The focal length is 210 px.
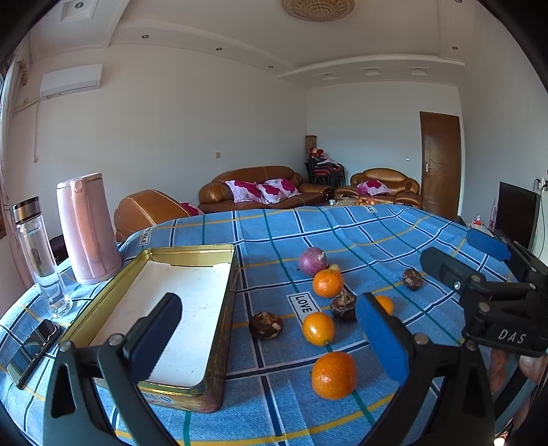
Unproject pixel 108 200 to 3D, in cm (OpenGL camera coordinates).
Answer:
(-179.0, 38.2, -182.4)

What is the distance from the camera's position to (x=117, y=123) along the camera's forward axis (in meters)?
1.667

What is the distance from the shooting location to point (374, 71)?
2623 millimetres

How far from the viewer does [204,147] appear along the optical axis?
2.651m

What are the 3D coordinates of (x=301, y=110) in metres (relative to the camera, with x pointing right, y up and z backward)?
(0.756, 2.787, -4.070)

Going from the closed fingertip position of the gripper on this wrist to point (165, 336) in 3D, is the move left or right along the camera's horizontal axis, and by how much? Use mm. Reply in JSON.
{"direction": "left", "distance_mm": 48}

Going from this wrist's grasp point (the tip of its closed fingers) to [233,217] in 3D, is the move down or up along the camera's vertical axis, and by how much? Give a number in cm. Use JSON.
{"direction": "up", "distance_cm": 7.7}

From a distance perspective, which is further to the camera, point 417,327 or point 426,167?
point 426,167

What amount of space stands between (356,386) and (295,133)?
14.913ft

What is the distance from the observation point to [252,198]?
2528mm

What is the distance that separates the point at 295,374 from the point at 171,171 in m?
2.701

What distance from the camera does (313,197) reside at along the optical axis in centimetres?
314.6

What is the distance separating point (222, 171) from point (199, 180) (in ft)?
1.338

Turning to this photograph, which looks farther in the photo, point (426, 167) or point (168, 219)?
point (426, 167)

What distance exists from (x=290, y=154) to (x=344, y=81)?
82.25 inches

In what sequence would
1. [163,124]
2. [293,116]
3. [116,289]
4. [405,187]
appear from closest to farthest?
[116,289]
[163,124]
[405,187]
[293,116]

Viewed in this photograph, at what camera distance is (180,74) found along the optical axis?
2.031 meters

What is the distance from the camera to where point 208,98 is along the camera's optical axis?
8.112 ft

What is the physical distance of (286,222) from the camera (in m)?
0.504

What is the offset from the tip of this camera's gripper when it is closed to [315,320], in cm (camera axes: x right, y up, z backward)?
(5.2, -5.8, -7.8)

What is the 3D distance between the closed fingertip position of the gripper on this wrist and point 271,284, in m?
0.210

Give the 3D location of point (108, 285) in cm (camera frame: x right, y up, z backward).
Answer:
(-24.4, -7.9, -24.6)

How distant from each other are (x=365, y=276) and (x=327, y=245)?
0.440 ft

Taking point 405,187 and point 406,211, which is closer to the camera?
point 406,211

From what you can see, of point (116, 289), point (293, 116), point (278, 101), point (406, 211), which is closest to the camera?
point (116, 289)

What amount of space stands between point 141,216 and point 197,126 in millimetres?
1874

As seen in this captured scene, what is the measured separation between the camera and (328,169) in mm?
3784
